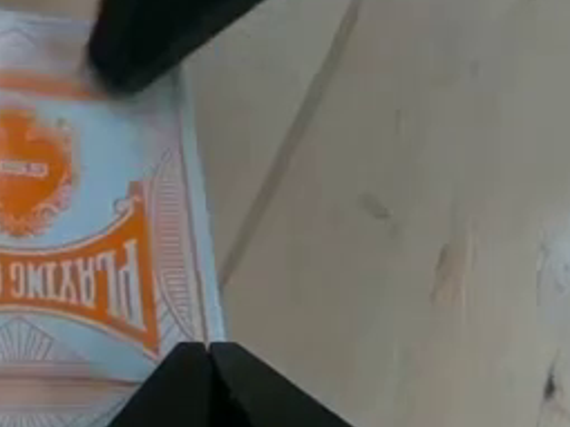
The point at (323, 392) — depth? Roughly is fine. 6 inches
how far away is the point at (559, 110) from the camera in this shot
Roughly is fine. 9 inches
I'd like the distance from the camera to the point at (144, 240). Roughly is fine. 5 inches
